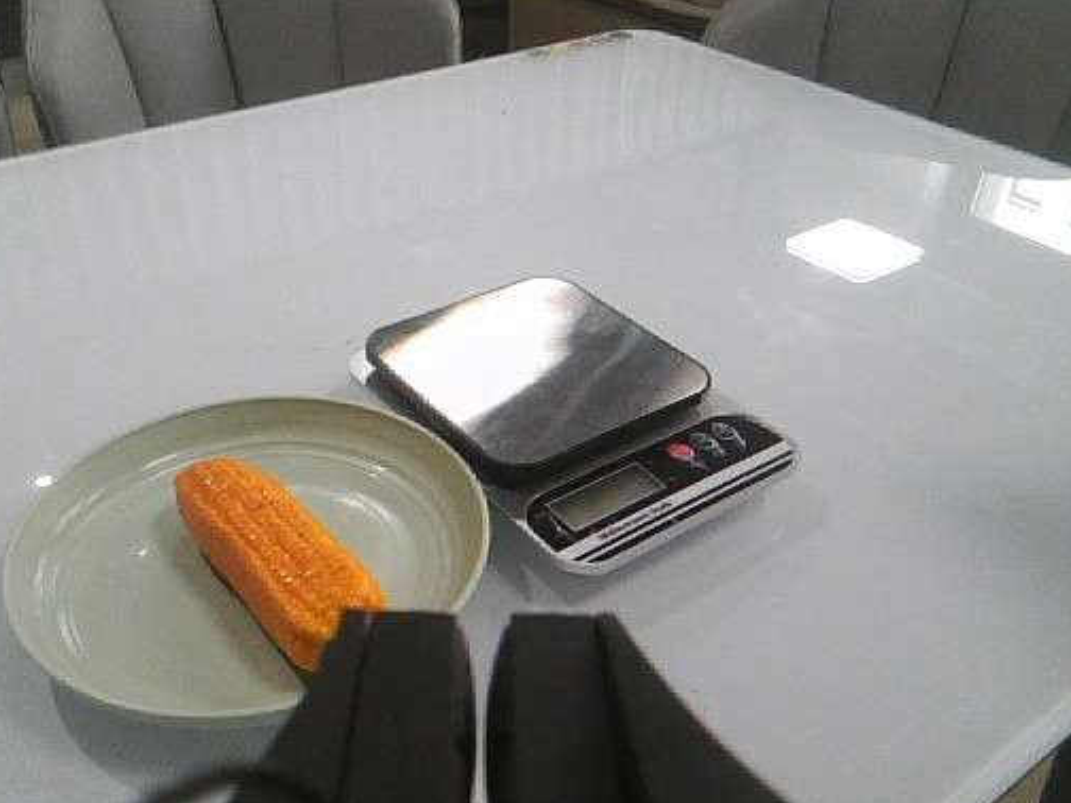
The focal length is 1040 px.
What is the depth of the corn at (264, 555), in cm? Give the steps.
Actual size ≈ 4.2 cm
Endpoints: (230, 587), (311, 514)
Apparent size = √((311 − 230)² + (587 − 514)²) = 109 px
Distance = focal length × actual size ÷ apparent size = 1040 × 4.2 ÷ 109 = 40.1 cm
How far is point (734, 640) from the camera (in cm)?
42.7
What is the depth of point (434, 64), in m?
1.192
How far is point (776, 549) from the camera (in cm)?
47.2
